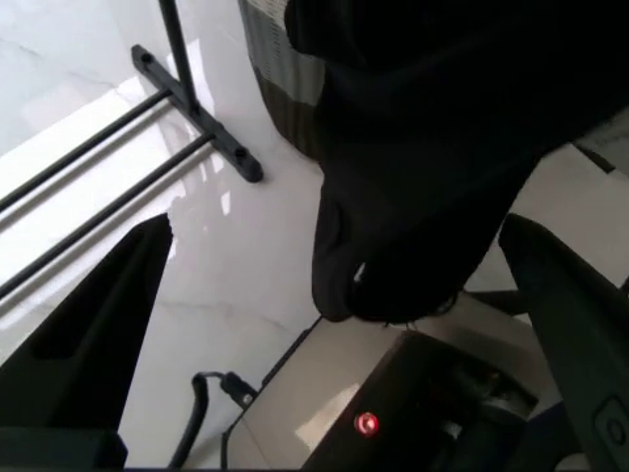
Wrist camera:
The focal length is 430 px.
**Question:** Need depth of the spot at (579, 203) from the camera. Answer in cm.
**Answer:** 94.6

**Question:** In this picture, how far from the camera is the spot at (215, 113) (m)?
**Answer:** 0.961

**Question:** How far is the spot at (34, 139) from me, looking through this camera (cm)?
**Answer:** 89.2

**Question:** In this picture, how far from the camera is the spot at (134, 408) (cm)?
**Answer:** 71.4

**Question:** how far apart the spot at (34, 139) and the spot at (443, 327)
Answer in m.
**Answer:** 0.893

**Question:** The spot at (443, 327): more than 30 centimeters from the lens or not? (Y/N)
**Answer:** Y

